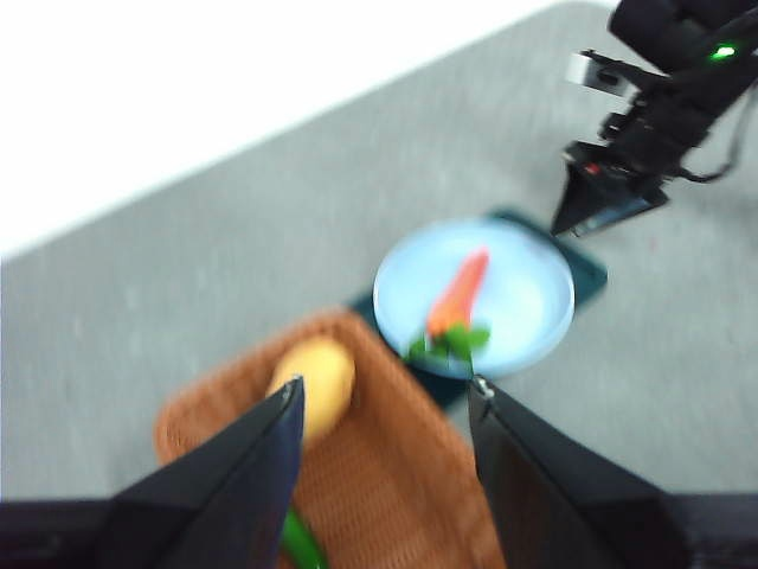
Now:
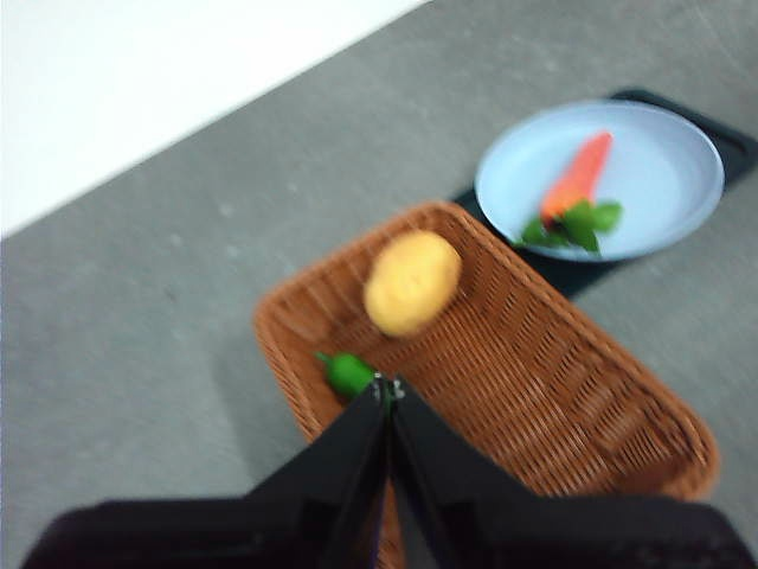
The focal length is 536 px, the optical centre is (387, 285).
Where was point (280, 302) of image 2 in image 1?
[182, 409]
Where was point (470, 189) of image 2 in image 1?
[369, 295]
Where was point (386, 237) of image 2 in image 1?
[288, 345]
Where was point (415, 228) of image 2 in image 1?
[315, 337]
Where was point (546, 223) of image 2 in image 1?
[431, 338]
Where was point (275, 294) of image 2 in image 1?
[177, 399]
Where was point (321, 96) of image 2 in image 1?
[235, 189]
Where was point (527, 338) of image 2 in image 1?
[409, 449]
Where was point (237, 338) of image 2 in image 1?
[135, 440]
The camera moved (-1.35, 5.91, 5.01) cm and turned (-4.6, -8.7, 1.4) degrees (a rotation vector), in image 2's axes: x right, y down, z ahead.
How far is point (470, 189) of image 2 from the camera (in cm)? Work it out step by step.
Same point in image 1: (369, 295)
Lens distortion: small
Without the rotation = (369, 295) rotated by (4.6, 8.7, -1.4) degrees = (450, 251)
Parallax in y = 251 - 189 = 62 px
Pixels from centre = 251 - 285 = -34 px
Depth = (focal length * move down - pixels from centre * move ahead) / parallax = (536 * 5.91 - (-34) * 5.01) / 62 = (3167.76 - (-170.34)) / 62 = 3338.1 / 62 = 53.8 cm
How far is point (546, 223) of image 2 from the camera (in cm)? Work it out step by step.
Same point in image 1: (431, 338)
Lens distortion: small
Without the rotation = (431, 338) rotated by (4.6, 8.7, -1.4) degrees = (515, 293)
Parallax in y = 293 - 223 = 70 px
Pixels from centre = 293 - 285 = 8 px
Depth = (focal length * move down - pixels from centre * move ahead) / parallax = (536 * 5.91 - 8 * 5.01) / 70 = (3167.76 - 40.08) / 70 = 3127.68 / 70 = 44.7 cm
